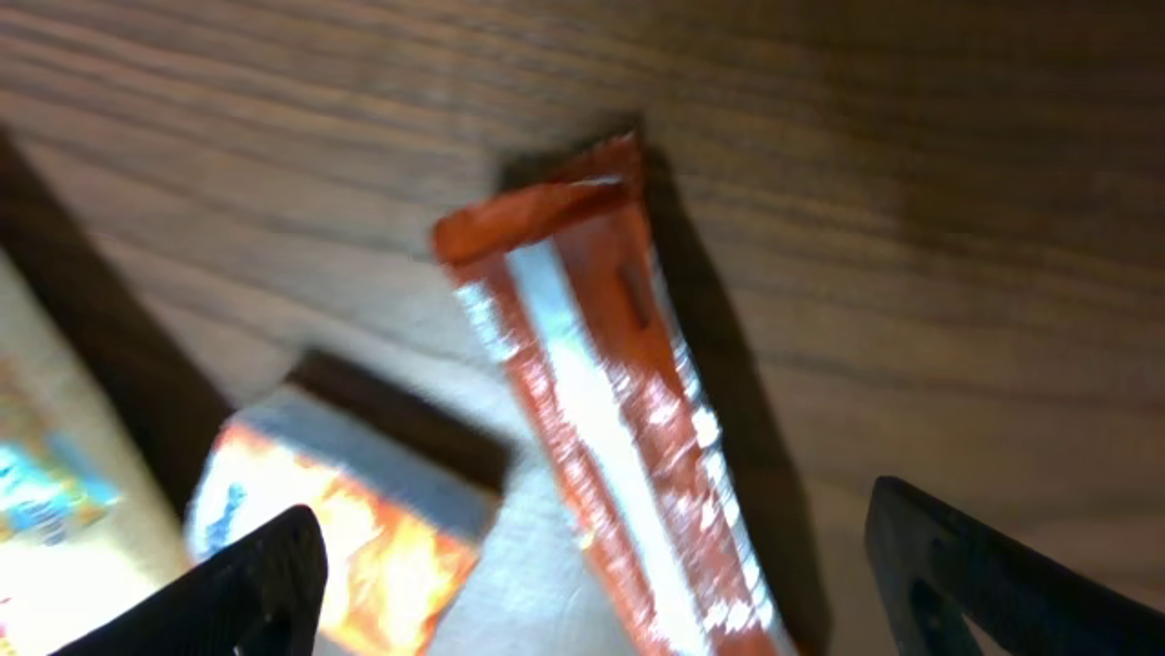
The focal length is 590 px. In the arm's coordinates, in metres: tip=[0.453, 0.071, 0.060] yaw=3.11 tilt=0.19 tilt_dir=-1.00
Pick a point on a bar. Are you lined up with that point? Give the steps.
Bar: at (605, 396)
Where the gripper would land: (597, 430)
Offset right in the image ~ 0.002 m
Offset up in the image ~ 0.009 m
Image right, in the arm's axes = (cos(yaw), sin(yaw)) = (cos(3.11), sin(3.11)) = (-1.000, 0.032)
Image up, in the arm's axes = (-sin(yaw), cos(yaw)) = (-0.032, -1.000)
Move = offset right * image right + offset up * image up = 0.002 * (-1.000, 0.032) + 0.009 * (-0.032, -1.000) = (-0.002, -0.009) m
Target = tip + move = (0.453, 0.071) + (-0.002, -0.009) = (0.451, 0.062) m
Distance to move = sqrt((-0.002)**2 + (-0.009)**2) = 0.009 m
Lined up (within 0.02 m)? 0.009 < 0.02, so yes
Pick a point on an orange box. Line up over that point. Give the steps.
Orange box: at (337, 492)
Where the gripper would land: (597, 430)
Offset right in the image ~ -0.066 m
Offset up in the image ~ -0.022 m
Image right, in the arm's axes = (cos(yaw), sin(yaw)) = (cos(3.11), sin(3.11)) = (-1.000, 0.032)
Image up, in the arm's axes = (-sin(yaw), cos(yaw)) = (-0.032, -1.000)
Move = offset right * image right + offset up * image up = -0.066 * (-1.000, 0.032) + (-0.022) * (-0.032, -1.000) = (0.067, 0.020) m
Target = tip + move = (0.453, 0.071) + (0.067, 0.020) = (0.520, 0.091) m
Distance to move = sqrt(0.067**2 + 0.020**2) = 0.070 m
Lined up to begin with (within 0.02 m)? 0.070 >= 0.02, so no
